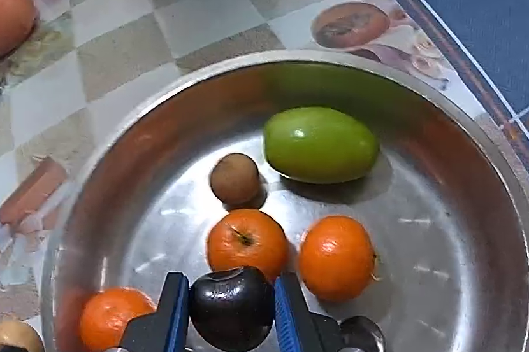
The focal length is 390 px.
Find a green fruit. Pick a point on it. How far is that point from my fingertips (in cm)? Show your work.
Where the fingertips would meet: at (230, 292), depth ≈ 12.9 cm
Green fruit: at (311, 144), depth ≈ 17.6 cm
Ahead = object depth - fingertip depth = 17.6 - 12.9 = 4.7 cm
Right of the fingertips ≈ 3.8 cm
Down from the fingertips ≈ -5.5 cm
Distance = √(ahead² + right² + down²) = √(4.7² + 3.8² + (-5.5)²) = 8.2 cm
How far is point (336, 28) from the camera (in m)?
0.232
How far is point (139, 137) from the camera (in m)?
0.204
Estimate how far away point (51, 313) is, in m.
0.174
